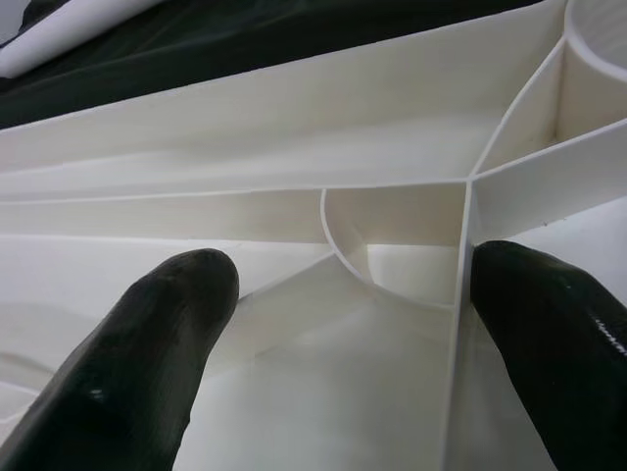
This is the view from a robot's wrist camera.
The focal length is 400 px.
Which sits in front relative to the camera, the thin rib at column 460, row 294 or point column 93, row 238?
The thin rib at column 460, row 294.
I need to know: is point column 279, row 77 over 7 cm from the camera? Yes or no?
Yes.
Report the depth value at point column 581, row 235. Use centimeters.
Approx. 10 cm.
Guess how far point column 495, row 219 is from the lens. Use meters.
Approx. 0.11 m.
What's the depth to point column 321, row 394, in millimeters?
Approx. 116 mm.
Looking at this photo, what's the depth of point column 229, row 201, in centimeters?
Approx. 15 cm.
